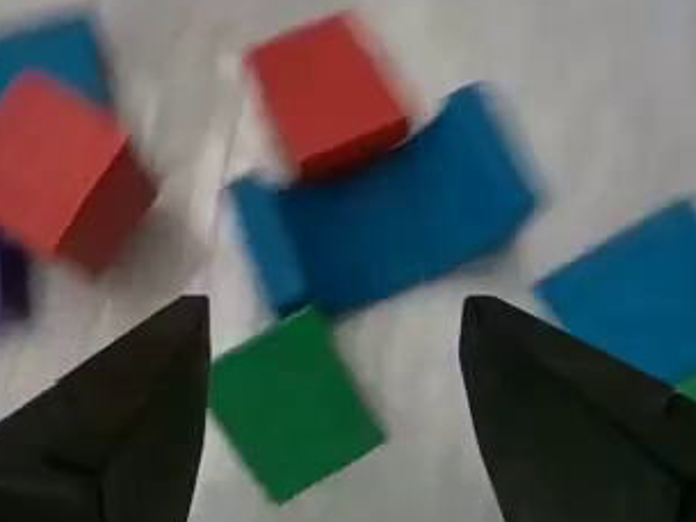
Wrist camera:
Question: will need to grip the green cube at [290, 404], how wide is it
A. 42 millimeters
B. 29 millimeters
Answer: B

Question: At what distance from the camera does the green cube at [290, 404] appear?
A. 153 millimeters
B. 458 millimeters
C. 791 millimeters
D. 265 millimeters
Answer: A

